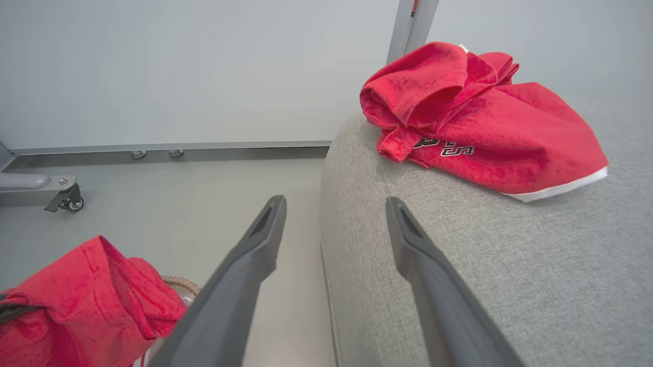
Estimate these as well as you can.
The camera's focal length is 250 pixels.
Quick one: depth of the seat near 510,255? Roughly 6.6in.
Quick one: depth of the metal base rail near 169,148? Roughly 25.7in.
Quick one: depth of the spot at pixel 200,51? Roughly 19.7in.
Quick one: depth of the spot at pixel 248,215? Roughly 23.4in.
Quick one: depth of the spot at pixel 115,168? Roughly 26.5in.
